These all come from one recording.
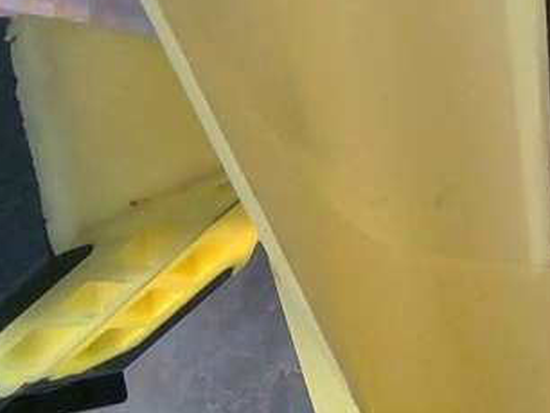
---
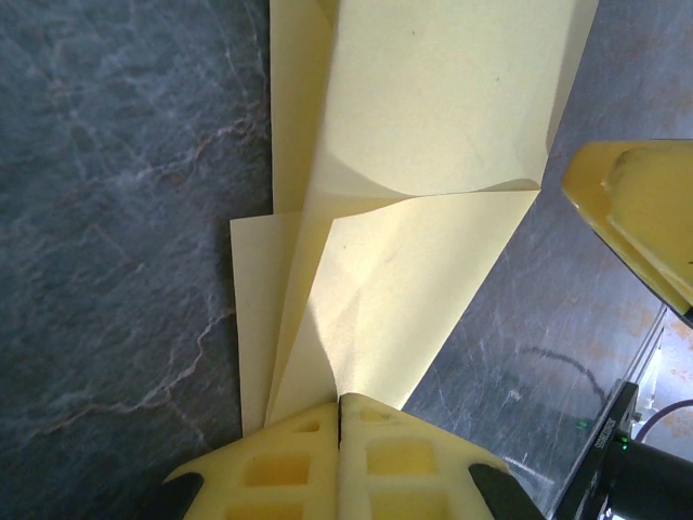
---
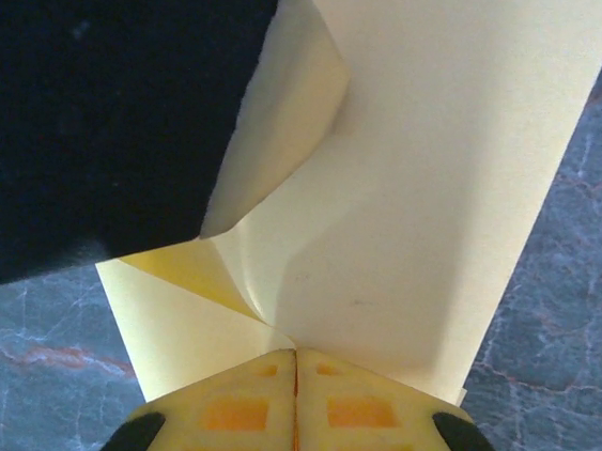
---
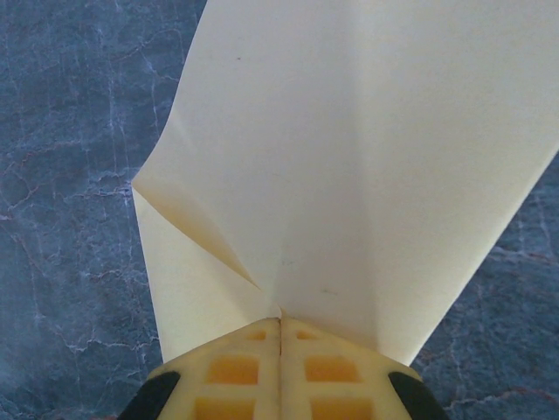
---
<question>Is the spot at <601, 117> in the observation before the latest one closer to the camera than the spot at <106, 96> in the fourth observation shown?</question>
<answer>Yes.</answer>
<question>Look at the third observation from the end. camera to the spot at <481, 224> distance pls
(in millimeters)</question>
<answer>Approximately 130 millimetres.</answer>
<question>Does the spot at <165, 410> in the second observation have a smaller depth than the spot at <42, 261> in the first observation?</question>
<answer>Yes.</answer>
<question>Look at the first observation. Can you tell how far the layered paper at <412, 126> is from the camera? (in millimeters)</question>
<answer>Approximately 109 millimetres.</answer>
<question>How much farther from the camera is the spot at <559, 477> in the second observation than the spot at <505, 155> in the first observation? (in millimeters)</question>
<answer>186 millimetres.</answer>
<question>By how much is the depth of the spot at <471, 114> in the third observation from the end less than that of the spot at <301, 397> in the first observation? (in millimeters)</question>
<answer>41 millimetres.</answer>
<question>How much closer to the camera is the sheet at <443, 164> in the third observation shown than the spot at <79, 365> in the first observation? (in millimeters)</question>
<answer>46 millimetres.</answer>
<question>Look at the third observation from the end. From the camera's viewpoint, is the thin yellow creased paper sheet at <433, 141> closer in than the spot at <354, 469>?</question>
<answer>No.</answer>
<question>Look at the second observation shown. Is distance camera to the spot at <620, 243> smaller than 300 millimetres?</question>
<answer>Yes.</answer>
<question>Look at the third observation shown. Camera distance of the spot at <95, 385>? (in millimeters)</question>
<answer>Approximately 113 millimetres.</answer>
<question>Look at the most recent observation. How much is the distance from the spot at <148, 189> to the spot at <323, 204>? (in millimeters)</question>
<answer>Approximately 61 millimetres.</answer>
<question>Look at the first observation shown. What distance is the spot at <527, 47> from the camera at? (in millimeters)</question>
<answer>Approximately 92 millimetres.</answer>
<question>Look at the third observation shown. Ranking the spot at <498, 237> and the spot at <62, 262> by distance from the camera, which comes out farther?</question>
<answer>The spot at <498, 237>.</answer>
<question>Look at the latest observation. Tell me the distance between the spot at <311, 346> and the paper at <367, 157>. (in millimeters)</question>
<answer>Approximately 46 millimetres.</answer>
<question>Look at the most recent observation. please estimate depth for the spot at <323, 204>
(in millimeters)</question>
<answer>Approximately 89 millimetres.</answer>
